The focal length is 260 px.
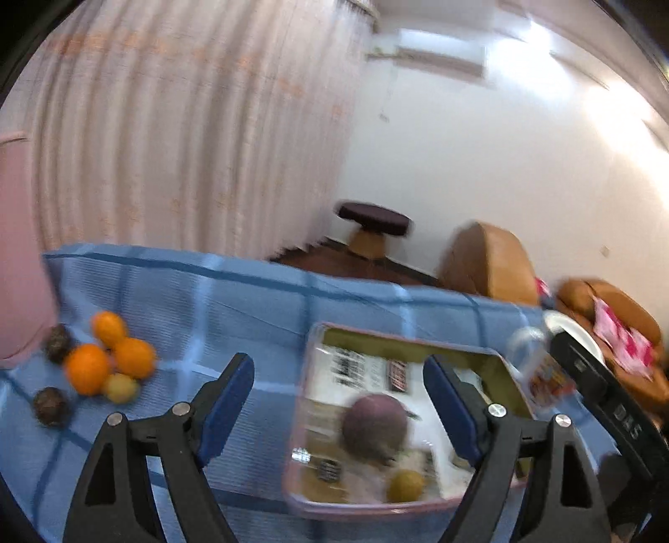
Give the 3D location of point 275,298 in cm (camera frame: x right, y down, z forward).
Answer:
(-5.9, 1.0, 24.3)

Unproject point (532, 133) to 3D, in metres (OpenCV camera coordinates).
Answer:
(1.743, -1.378, 1.471)

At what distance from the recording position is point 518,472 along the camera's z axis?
142mm

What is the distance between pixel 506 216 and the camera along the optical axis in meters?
1.906

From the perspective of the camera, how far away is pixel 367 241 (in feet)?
6.563

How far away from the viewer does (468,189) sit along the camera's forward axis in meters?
1.982

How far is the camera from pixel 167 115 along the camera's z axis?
0.701 m

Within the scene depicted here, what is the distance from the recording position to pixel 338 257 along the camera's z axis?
7.552ft

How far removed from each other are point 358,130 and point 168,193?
6.230 feet

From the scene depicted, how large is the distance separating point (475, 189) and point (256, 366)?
237.9cm

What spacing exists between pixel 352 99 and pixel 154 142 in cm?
182.8

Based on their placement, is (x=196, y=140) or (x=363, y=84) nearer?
(x=196, y=140)

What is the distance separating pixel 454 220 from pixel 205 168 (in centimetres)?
205.7

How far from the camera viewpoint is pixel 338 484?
0.139m

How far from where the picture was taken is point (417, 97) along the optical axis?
178.4cm

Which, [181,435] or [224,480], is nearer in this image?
[181,435]
